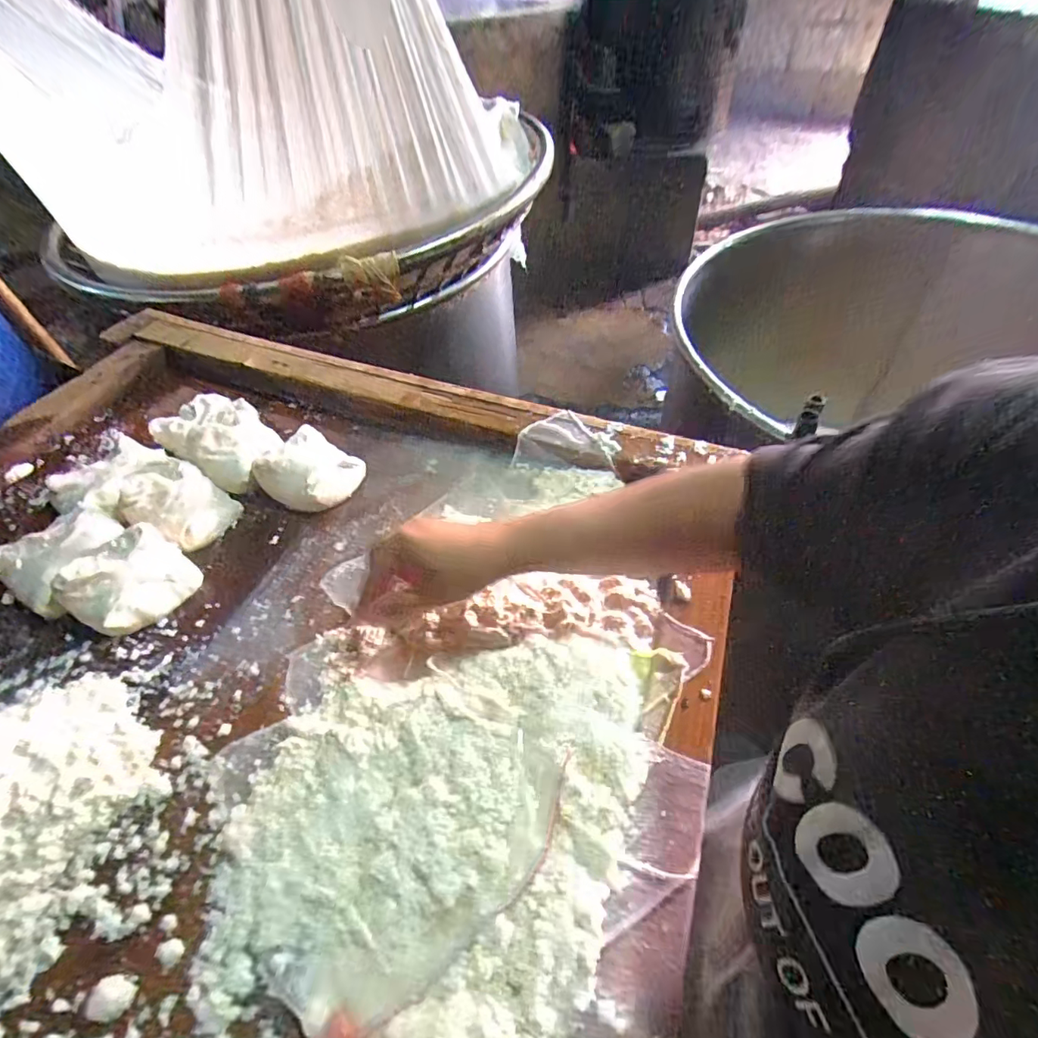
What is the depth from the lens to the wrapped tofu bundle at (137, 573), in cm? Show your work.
Edge pixels: (66, 612), (177, 546)
Physical size across the view ≈ 10.8 cm
Apparent size = sqrt((177 - 66)^2 + (612 - 546)^2) = 129 px
Focal length ≈ 520 px
Depth = focal length * physical size / apparent size = 520 * 10.8 / 129 = 43.5 cm
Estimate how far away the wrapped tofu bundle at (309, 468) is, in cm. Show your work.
Edge pixels: (266, 452), (342, 503)
Physical size across the view ≈ 9.1 cm
Apparent size = sqrt((342 - 266)^2 + (503 - 452)^2) = 92 px
Depth = focal length * physical size / apparent size = 520 * 9.1 / 92 = 51.4 cm
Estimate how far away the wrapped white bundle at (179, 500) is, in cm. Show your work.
Edge pixels: (124, 478), (232, 527)
Physical size across the view ≈ 11.1 cm
Apparent size = sqrt((232 - 124)^2 + (527 - 478)^2) = 119 px
Depth = focal length * physical size / apparent size = 520 * 11.1 / 119 = 48.5 cm
